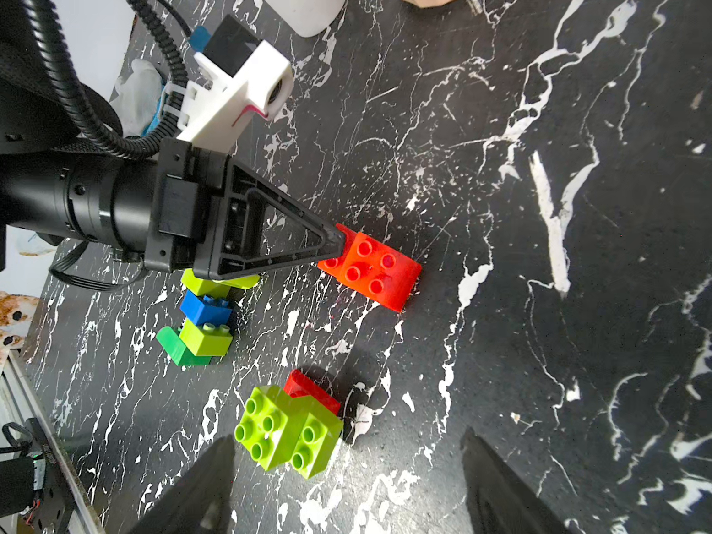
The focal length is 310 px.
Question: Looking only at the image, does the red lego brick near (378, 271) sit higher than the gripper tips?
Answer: yes

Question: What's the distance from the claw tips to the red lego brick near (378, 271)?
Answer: 11.3 cm

